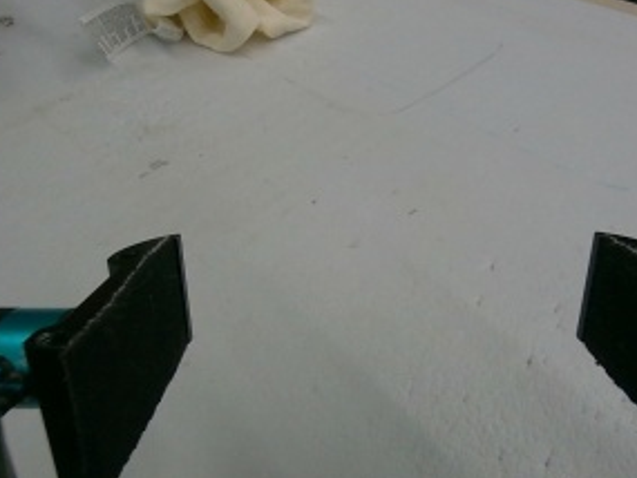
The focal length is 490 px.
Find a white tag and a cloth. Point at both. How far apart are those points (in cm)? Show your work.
White tag: pixel (115, 23), depth ≈ 31.2 cm
Cloth: pixel (220, 7), depth ≈ 30.0 cm
Gap in the image plane ≈ 7.1 cm
Depth gap = 31.2 - 30.0 = 1.2 cm
Distance = √(gap in the image plane² + depth gap²) = √(7.1² + 1.2²) = 7.2 cm
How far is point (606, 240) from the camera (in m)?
0.09
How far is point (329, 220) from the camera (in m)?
0.21
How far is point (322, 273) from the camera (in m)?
0.19
